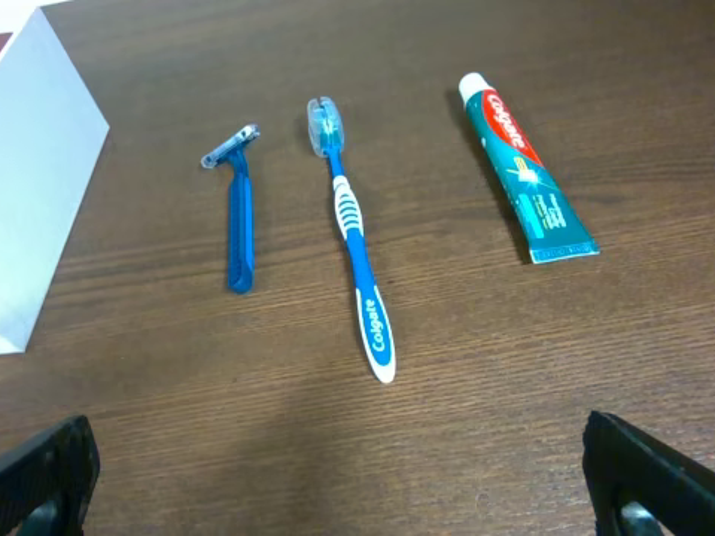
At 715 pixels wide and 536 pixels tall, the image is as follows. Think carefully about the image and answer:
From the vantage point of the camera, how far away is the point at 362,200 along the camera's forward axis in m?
0.29

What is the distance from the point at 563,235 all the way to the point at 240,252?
16.9 centimetres

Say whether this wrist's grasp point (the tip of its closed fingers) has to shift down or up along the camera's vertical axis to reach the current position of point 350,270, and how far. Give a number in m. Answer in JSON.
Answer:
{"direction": "up", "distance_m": 0.033}

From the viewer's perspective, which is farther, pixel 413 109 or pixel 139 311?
pixel 413 109

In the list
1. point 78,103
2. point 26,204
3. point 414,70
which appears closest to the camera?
point 26,204

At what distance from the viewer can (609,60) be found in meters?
0.35

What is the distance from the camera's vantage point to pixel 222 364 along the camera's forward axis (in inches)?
9.15

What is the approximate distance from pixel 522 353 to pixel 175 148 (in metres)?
0.26

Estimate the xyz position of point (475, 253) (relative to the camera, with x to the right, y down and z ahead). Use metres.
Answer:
(0.062, -0.007, 0.260)

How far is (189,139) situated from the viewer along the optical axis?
340 mm

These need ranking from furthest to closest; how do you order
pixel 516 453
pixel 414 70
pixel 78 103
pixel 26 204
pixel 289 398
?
pixel 414 70
pixel 78 103
pixel 26 204
pixel 289 398
pixel 516 453

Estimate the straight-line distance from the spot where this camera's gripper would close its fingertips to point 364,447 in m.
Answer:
0.12

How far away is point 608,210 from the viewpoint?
27.0 centimetres

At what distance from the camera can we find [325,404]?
8.55 inches

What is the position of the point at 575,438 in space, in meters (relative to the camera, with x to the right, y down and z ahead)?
(0.088, 0.069, 0.201)

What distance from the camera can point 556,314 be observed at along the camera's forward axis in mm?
234

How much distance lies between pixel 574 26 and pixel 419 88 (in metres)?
0.14

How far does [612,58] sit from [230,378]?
339 mm

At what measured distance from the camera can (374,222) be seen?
279 millimetres

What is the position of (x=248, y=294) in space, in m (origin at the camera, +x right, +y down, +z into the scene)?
(-0.059, 0.014, 0.256)

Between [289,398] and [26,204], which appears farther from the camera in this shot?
[26,204]

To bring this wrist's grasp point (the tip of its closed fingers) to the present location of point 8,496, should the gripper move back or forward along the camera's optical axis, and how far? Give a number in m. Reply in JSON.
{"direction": "back", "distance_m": 0.027}

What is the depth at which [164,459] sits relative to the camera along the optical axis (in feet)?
0.68

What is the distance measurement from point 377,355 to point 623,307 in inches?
4.65

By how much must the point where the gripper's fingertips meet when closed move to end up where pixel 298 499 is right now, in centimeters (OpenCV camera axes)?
(-1.8, 5.9, 9.9)

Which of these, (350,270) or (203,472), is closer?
(203,472)

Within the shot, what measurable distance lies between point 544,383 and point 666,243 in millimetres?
106
